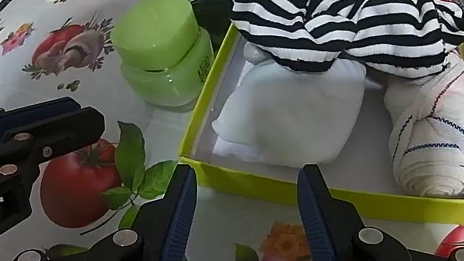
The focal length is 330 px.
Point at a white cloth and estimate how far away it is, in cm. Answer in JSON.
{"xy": [434, 144], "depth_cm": 12.2}
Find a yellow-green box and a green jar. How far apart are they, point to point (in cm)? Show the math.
Yellow-green box: pixel (389, 206), depth ≈ 13.1 cm
Green jar: pixel (164, 50), depth ≈ 17.2 cm
Gap across the image ≈ 13.1 cm
Depth gap = 17.2 − 13.1 = 4.1 cm
Total distance = √(gap across the image² + depth gap²) = √(13.1² + 4.1²) = 13.7 cm
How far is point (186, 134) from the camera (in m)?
0.160
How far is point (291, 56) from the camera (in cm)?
14.6
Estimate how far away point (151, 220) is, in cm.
8.8
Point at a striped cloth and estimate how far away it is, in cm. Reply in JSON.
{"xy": [298, 8], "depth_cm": 16.3}
